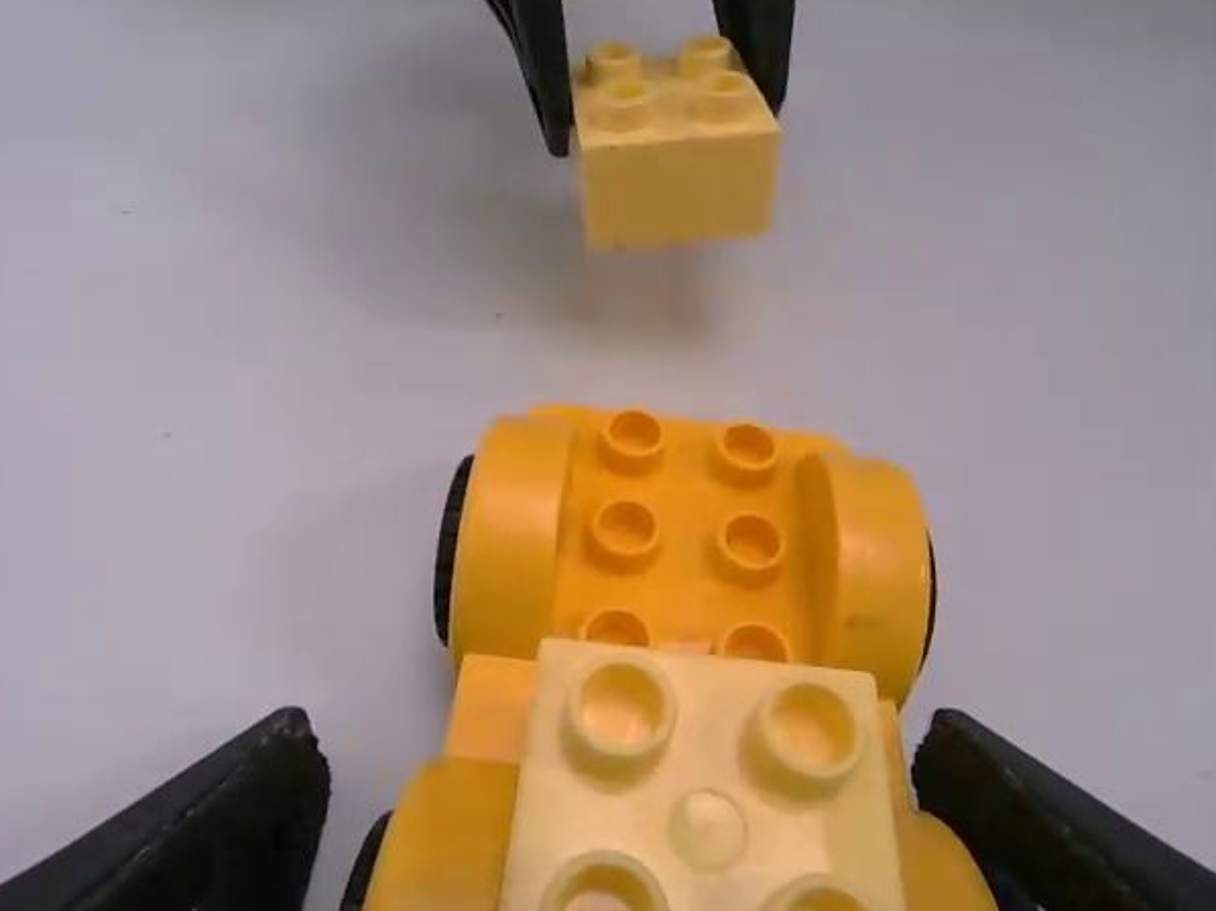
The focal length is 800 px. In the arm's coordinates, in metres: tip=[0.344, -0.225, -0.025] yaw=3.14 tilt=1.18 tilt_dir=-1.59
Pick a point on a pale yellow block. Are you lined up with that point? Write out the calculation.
Pale yellow block: at (706, 814)
Spot straight below the gripper: (615, 755)
Error right in the image ≈ 0.007 m
Error up in the image ≈ -0.015 m
Image right, in the arm's axes = (cos(yaw), sin(yaw)) = (cos(3.14), sin(3.14)) = (-1.000, 0.002)
Image up, in the arm's axes = (-sin(yaw), cos(yaw)) = (-0.002, -1.000)
Move = error right · image right + error up · image up = 0.007 · (-1.000, 0.002) + (-0.015) · (-0.002, -1.000) = (-0.007, 0.015) m
Target = tip + move = (0.344, -0.225) + (-0.007, 0.015) = (0.337, -0.210) m
Distance to move = √((-0.007)² + 0.015²) = 0.017 m
Lined up (within 0.02 m)? 0.017 < 0.02, so yes
